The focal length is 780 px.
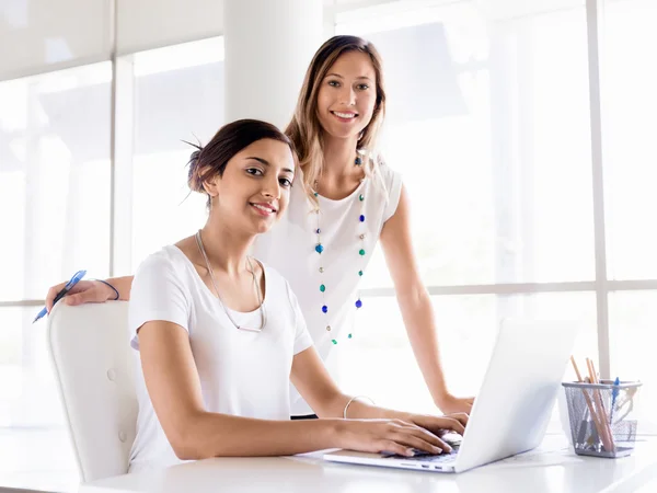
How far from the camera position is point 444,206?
10.2ft

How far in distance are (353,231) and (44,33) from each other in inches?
100

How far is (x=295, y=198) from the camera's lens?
71.1 inches

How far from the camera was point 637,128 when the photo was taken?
9.02 ft

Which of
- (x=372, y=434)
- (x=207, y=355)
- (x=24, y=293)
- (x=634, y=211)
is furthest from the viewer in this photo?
(x=24, y=293)

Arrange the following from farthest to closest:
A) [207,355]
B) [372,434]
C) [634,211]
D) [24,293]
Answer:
[24,293], [634,211], [207,355], [372,434]

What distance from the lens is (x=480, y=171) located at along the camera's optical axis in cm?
304

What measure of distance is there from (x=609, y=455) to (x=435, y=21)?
2371 millimetres

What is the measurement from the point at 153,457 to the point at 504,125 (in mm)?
2152

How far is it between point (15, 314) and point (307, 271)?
2.41 metres

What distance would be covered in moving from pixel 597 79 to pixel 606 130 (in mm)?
188

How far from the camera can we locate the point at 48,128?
3756mm

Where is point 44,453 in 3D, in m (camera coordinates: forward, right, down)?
(3.69, -1.35, 0.98)

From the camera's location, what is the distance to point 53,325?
1.25 metres

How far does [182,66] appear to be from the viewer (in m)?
3.72

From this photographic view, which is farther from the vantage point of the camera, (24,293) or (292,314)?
(24,293)

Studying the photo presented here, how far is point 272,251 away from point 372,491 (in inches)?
39.2

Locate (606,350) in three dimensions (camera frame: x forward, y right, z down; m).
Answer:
(2.77, 0.99, 0.37)

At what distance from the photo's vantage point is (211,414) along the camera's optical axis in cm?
114

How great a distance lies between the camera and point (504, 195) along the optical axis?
3.00m

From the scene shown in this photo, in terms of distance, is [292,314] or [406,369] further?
[406,369]

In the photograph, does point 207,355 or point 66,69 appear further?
point 66,69

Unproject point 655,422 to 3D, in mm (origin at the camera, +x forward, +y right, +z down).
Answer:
(2711, 1141, 613)
